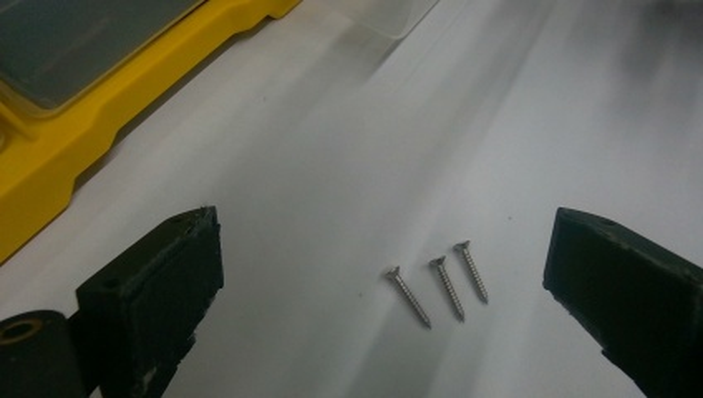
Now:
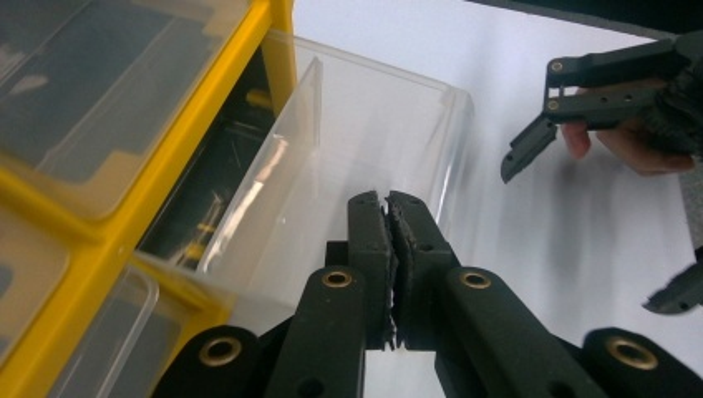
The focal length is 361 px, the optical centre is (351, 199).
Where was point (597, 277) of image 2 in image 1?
[679, 93]
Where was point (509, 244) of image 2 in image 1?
[578, 48]
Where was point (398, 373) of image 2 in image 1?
[431, 110]
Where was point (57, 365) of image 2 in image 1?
out of view
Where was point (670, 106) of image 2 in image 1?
out of view
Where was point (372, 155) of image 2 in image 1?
out of view
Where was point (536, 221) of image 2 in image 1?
[613, 37]
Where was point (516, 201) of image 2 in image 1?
[593, 18]
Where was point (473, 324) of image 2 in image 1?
on the gripper
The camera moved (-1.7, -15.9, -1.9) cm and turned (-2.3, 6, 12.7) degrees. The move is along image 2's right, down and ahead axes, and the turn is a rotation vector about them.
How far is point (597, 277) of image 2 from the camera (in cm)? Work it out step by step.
Same point in image 1: (679, 93)
Lens distortion: small
Without the rotation = (679, 93) rotated by (2.3, -6, -12.7) degrees = (591, 25)
Parallax in y = 25 − 277 = -252 px
Pixels from centre = 25 − 199 = -174 px
Depth = (focal length × move down − pixels from centre × move ahead) / parallax = (361 × (-15.9) − (-174) × (-1.9)) / (-252) = (-5739.9 − 330.6) / (-252) = -6070.5 / (-252) = 24.1 cm
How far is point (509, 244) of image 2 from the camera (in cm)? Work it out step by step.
Same point in image 1: (578, 48)
Lens distortion: small
Without the rotation = (578, 48) rotated by (2.3, -6, -12.7) degrees = (494, -2)
Parallax in y = -2 − 244 = -246 px
Pixels from centre = -2 − 199 = -201 px
Depth = (focal length × move down − pixels from centre × move ahead) / parallax = (361 × (-15.9) − (-201) × (-1.9)) / (-246) = (-5739.9 − 381.9) / (-246) = -6121.8 / (-246) = 24.9 cm
